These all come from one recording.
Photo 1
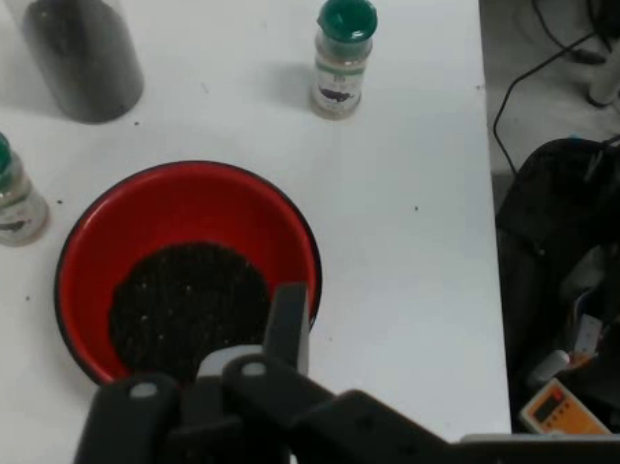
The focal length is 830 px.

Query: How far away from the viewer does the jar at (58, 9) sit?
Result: It's roughly 47 centimetres from the lens.
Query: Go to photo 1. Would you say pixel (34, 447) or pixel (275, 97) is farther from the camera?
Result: Pixel (275, 97) is the more distant one.
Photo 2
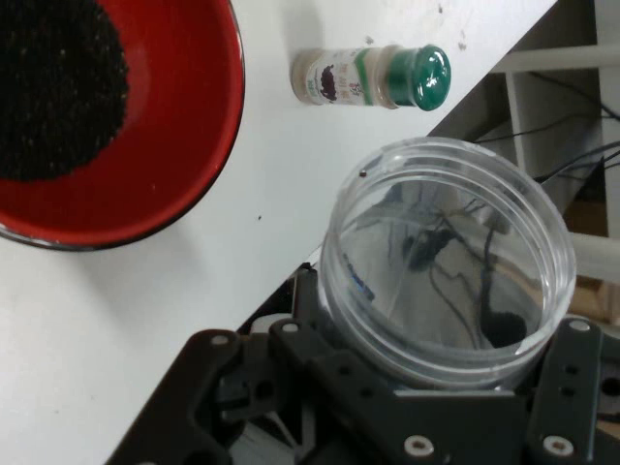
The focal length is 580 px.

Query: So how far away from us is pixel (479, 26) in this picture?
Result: Looks like 55 centimetres.
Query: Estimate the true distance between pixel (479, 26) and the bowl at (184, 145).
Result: About 36 centimetres apart.
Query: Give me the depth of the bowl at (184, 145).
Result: Depth: 30 centimetres.
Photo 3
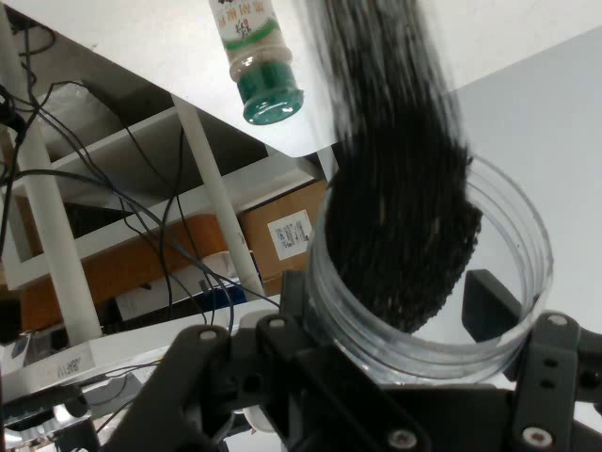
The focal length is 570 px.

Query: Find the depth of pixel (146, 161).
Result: 138 centimetres.
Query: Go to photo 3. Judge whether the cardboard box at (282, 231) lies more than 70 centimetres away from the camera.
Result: yes
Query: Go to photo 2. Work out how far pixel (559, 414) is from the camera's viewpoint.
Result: I'd estimate 11 centimetres.
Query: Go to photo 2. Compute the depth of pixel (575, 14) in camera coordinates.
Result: Close to 118 centimetres.
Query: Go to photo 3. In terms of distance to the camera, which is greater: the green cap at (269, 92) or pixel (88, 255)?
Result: The more distant is pixel (88, 255).
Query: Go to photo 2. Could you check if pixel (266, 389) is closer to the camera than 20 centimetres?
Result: yes
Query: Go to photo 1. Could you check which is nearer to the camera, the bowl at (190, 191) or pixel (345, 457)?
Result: Pixel (345, 457), by the look of it.
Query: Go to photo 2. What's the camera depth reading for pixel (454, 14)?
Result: It's about 52 centimetres away.
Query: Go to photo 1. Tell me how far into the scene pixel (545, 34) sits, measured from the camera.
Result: It's about 127 centimetres away.
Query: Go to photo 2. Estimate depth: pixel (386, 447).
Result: Its depth is about 9 centimetres.
